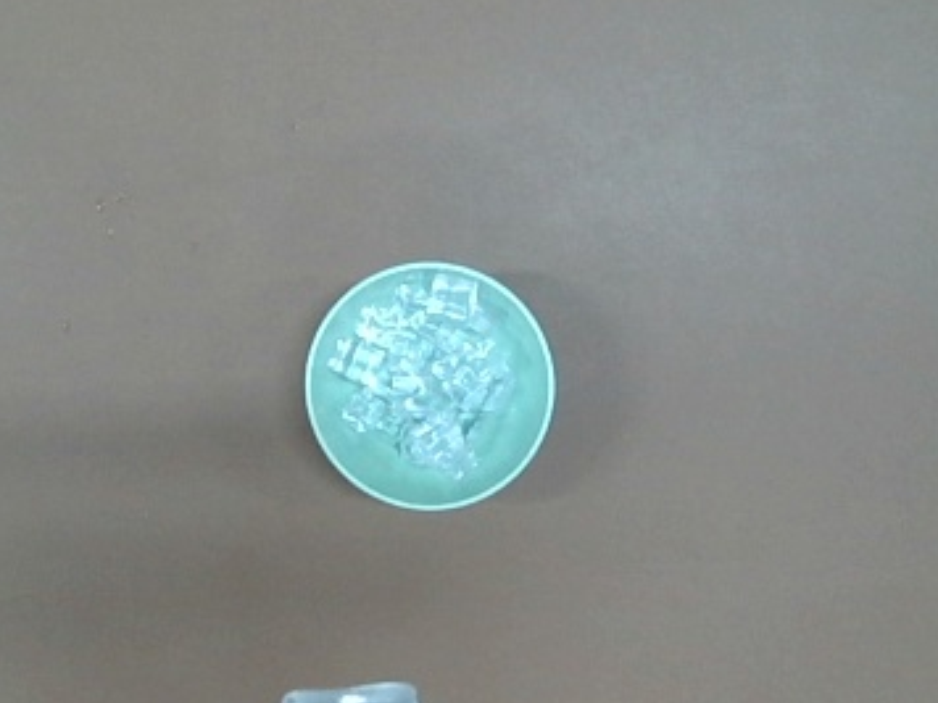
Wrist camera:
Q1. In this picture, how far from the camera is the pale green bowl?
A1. 57 centimeters

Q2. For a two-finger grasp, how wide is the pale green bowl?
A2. 13 centimeters

